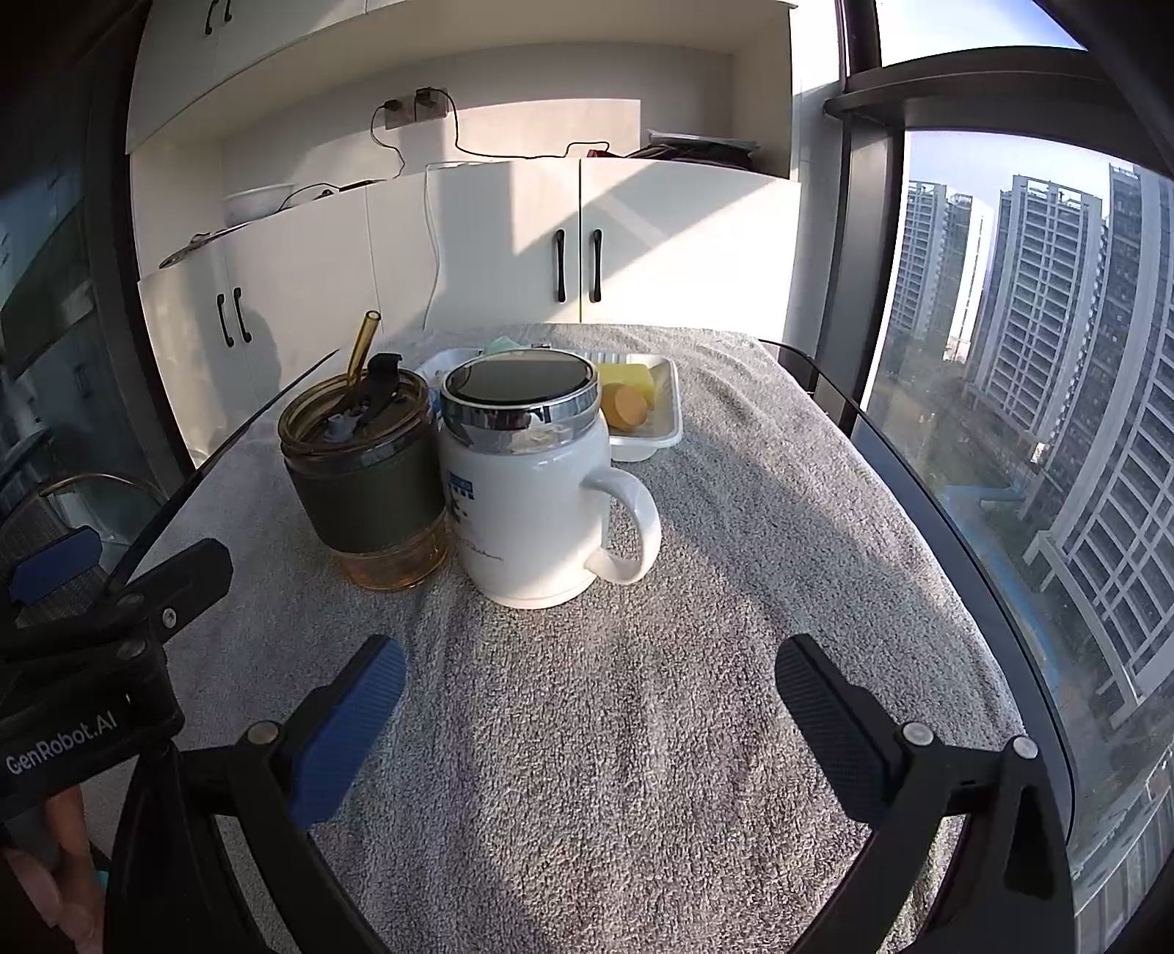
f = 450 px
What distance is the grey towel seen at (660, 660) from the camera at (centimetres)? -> Approx. 21.9 cm
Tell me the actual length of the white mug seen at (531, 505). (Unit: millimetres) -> Approx. 137 mm
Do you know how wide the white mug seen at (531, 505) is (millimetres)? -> Approx. 82 mm
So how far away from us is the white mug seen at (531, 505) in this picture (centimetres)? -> Approx. 20.1 cm
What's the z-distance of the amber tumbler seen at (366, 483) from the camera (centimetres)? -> Approx. 19.7 cm
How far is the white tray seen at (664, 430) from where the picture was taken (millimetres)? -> Approx. 359 mm
